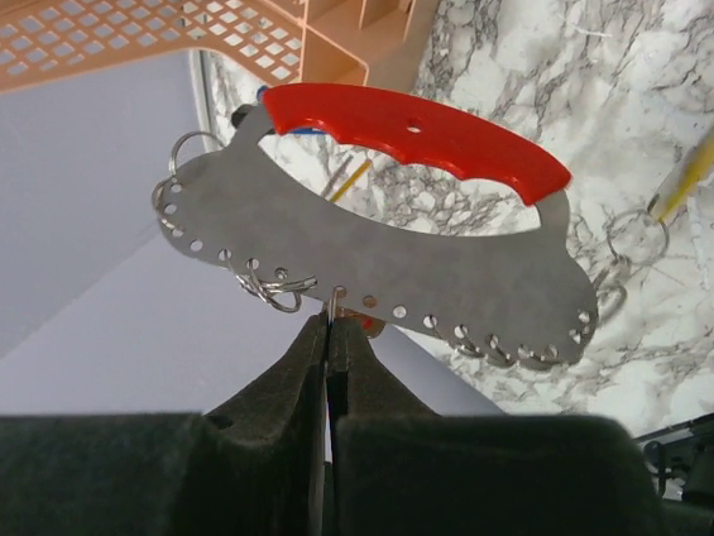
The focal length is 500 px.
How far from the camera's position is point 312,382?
0.309ft

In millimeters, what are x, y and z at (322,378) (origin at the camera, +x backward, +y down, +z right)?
(-101, 22, -7)

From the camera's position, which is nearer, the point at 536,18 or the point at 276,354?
the point at 536,18

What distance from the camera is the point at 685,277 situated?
413 mm

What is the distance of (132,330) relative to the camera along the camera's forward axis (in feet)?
2.534

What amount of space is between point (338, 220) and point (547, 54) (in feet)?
0.931

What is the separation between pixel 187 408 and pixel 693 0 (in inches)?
28.46

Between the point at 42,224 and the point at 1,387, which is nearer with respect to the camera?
the point at 42,224

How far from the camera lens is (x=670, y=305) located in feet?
1.441

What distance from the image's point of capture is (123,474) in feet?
0.104

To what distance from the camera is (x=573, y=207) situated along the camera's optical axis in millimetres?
438

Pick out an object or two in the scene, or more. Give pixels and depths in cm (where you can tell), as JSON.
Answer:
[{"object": "keyring", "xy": [288, 288]}, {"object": "red moulded grip", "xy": [417, 143], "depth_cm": 17.6}]

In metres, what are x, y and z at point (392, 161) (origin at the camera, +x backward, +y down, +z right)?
(-0.547, -0.117, 0.039)

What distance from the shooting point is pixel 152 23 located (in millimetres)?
464

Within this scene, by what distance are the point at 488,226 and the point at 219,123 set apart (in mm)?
436

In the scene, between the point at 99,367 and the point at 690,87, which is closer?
the point at 690,87

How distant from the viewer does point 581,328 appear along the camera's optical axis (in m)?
0.154

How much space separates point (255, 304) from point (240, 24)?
1.490 feet
